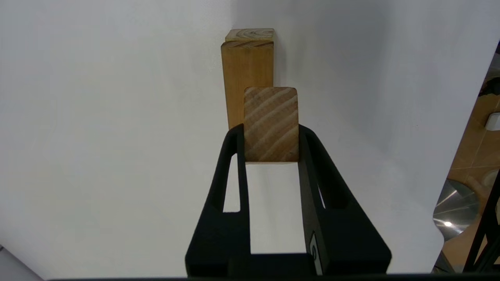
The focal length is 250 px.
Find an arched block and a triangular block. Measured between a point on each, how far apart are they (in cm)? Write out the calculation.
Arched block: pixel (250, 34), depth ≈ 15.7 cm
Triangular block: pixel (271, 123), depth ≈ 11.3 cm
Gap in the image plane ≈ 6.0 cm
Depth gap = 15.7 − 11.3 = 4.4 cm
Total distance = √(gap in the image plane² + depth gap²) = √(6.0² + 4.4²) = 7.4 cm
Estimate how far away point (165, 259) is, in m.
0.362
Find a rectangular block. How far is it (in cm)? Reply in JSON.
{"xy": [247, 78], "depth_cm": 14.6}
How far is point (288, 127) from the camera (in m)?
0.113
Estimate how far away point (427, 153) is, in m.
0.225
